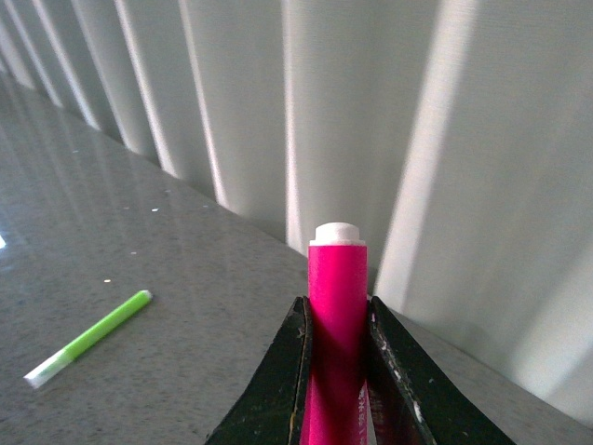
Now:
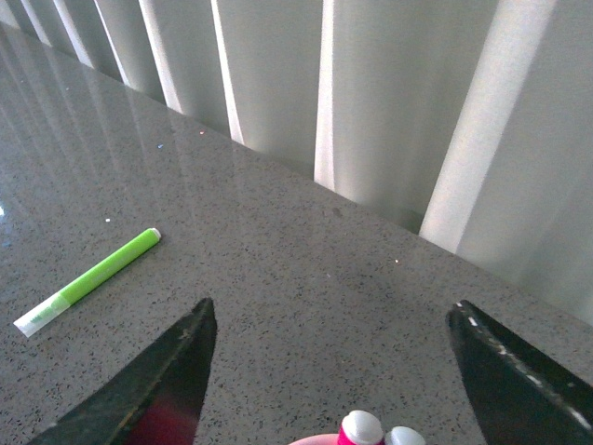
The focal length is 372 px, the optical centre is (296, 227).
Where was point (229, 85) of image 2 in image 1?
[214, 162]
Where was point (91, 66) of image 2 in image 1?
[98, 129]
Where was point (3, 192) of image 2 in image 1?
[16, 253]
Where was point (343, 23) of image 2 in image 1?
[299, 131]
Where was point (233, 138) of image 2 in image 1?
[218, 202]
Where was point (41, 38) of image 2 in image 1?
[53, 100]
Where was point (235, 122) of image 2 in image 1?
[220, 186]
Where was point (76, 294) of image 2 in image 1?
[78, 350]
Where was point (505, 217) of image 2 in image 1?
[436, 285]
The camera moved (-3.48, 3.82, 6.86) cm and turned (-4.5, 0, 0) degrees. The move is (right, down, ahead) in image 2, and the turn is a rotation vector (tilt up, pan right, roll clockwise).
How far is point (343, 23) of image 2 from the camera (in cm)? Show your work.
In image 1: (299, 131)
Lens distortion: small
Without the rotation = (299, 131) rotated by (4.5, 0, 0) degrees = (299, 99)
Shift in y = 99 - 23 = 76 px
Pixels from centre = 99 - 227 = -128 px
Depth = (focal length * move down - pixels from centre * move ahead) / shift = (372 * 3.82 - (-128) * 6.86) / 76 = (1421.04 - (-878.08)) / 76 = 2299.12 / 76 = 30.3 cm
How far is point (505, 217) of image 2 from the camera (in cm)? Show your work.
In image 1: (436, 285)
Lens distortion: small
Without the rotation = (436, 285) rotated by (4.5, 0, 0) degrees = (435, 255)
Shift in x = 435 - 505 = -70 px
Pixels from centre = 435 - 296 = 139 px
Depth = (focal length * move right - pixels from centre * move ahead) / shift = (372 * (-3.48) - 139 * 6.86) / (-70) = (-1294.56 - 953.54) / (-70) = -2248.1 / (-70) = 32.1 cm
